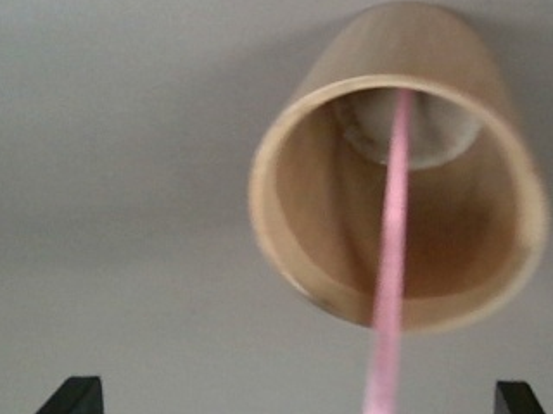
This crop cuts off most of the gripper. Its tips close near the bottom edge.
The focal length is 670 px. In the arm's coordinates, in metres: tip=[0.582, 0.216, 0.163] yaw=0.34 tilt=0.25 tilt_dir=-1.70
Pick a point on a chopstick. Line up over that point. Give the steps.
Chopstick: pixel (381, 394)
Spot straight below the gripper: (326, 314)
Gap right in the image ≈ 0.018 m
Gap up in the image ≈ -0.009 m
Image right, in the arm's axes = (cos(yaw), sin(yaw)) = (cos(0.34), sin(0.34)) = (0.943, 0.333)
Image up, in the arm's axes = (-sin(yaw), cos(yaw)) = (-0.333, 0.943)
Move = gap right * image right + gap up * image up = 0.018 * (0.943, 0.333) + (-0.009) * (-0.333, 0.943) = (0.020, -0.002) m
Goal = tip + move = (0.582, 0.216) + (0.020, -0.002) = (0.602, 0.214) m
Length of the move = sqrt(0.020^2 + (-0.002)^2) = 0.02010 m
Lined up before the move (within 0.02 m)? 0.02010 >= 0.02, so no
